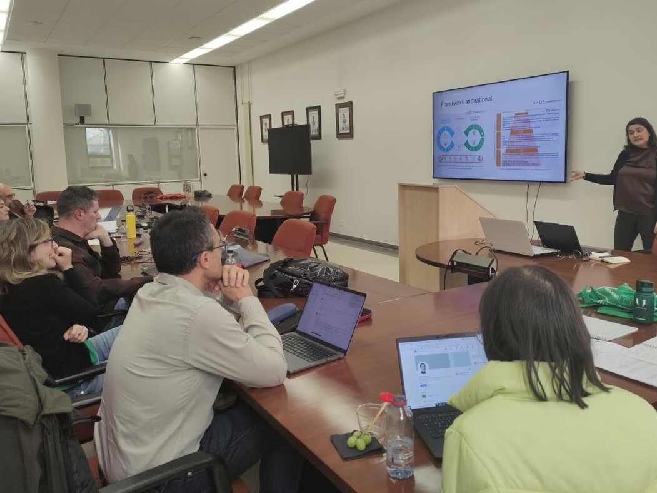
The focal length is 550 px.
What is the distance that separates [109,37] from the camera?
8.12 metres

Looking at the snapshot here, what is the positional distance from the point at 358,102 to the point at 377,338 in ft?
20.4

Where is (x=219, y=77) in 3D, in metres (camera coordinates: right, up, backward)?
(-2.20, 3.39, -11.04)

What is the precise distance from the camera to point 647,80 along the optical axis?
14.2 feet

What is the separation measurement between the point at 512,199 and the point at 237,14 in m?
4.12

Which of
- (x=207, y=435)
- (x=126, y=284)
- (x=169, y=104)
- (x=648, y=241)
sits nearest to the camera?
(x=207, y=435)

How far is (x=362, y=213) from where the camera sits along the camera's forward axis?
792 cm

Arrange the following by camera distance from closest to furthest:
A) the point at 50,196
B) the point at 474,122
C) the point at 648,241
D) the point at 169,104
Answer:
the point at 648,241, the point at 474,122, the point at 50,196, the point at 169,104

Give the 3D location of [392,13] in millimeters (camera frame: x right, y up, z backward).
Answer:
(811, 2935, -6904)

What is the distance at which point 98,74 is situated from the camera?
32.1 feet

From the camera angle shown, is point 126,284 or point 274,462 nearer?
point 274,462

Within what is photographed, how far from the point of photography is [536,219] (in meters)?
5.51

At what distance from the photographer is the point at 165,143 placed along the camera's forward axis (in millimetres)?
10697

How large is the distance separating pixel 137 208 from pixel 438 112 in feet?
11.9

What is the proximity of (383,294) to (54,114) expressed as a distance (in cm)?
848

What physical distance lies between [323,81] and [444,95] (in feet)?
9.14

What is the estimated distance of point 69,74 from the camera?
31.3 ft

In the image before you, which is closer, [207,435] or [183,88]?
[207,435]

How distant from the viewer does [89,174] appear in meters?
10.1

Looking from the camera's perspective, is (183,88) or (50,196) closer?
(50,196)

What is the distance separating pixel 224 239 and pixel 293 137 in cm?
560

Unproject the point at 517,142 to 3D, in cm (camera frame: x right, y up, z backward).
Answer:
(186, 102, -538)

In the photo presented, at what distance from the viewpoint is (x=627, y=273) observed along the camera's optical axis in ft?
8.98
